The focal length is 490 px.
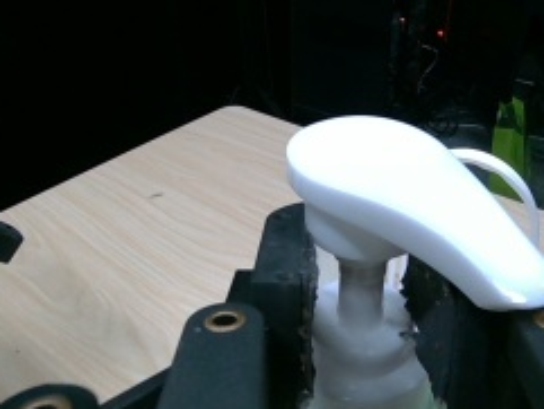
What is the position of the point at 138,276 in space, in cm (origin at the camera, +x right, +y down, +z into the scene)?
(-11.7, 6.4, 44.5)

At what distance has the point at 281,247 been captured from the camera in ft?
0.30

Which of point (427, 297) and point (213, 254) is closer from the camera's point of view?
point (427, 297)

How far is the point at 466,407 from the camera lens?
0.259ft

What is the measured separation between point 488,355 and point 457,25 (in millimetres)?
2088

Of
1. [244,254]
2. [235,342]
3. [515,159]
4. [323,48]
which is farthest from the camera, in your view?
[323,48]

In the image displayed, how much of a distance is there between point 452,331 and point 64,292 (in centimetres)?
41.9

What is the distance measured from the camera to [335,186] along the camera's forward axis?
0.08 meters

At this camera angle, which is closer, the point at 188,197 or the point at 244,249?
the point at 244,249

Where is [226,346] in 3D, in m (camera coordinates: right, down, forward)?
(-0.006, 0.019, 0.065)

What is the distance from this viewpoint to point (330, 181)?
0.08m

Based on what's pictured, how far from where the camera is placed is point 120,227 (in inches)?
20.05

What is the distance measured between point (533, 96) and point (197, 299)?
1.96 meters

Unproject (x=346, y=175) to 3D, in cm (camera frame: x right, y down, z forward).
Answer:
(1.3, -0.5, 8.2)

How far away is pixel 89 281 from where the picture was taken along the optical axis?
1.462 ft

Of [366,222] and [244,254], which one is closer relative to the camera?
[366,222]

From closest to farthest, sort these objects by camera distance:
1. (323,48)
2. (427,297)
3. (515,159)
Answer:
(427,297), (515,159), (323,48)

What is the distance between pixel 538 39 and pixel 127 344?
1.96m

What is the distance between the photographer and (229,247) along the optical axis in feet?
1.53

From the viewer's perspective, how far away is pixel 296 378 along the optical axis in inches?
3.25

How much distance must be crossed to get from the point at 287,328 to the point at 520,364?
0.04 meters

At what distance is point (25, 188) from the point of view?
4.579 feet

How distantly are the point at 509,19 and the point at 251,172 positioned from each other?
127.1cm
